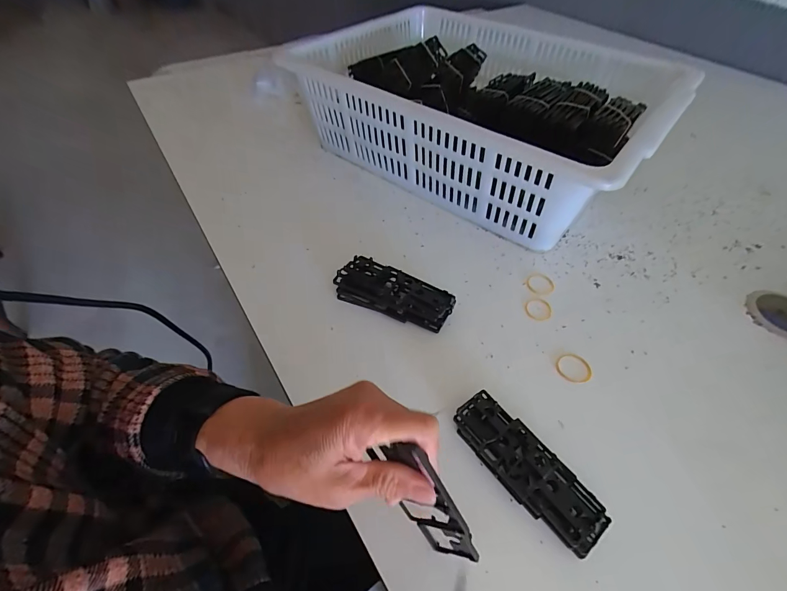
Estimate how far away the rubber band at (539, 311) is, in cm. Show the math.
Edge pixels: (524, 309), (551, 309)
Physical size ≈ 3.0 cm
Size in pixels = 551 - 524 = 27 px
Focal length ≈ 370 px
Distance from the camera = focal length * physical size / size in pixels = 370 * 3.0 / 27 = 41.1 cm
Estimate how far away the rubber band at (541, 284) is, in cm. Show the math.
Edge pixels: (524, 285), (554, 285)
Physical size ≈ 3.5 cm
Size in pixels = 554 - 524 = 30 px
Distance from the camera = focal length * physical size / size in pixels = 370 * 3.5 / 30 = 43.2 cm
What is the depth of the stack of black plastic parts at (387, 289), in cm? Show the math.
Edge pixels: (337, 272), (451, 313)
Physical size ≈ 13.2 cm
Size in pixels = sqrt((451 - 337)^2 + (313 - 272)^2) = 121 px
Distance from the camera = focal length * physical size / size in pixels = 370 * 13.2 / 121 = 40.4 cm
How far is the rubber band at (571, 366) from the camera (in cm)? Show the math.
Edge pixels: (555, 368), (591, 368)
Physical size ≈ 3.5 cm
Size in pixels = 591 - 555 = 36 px
Distance from the camera = focal length * physical size / size in pixels = 370 * 3.5 / 36 = 36.0 cm
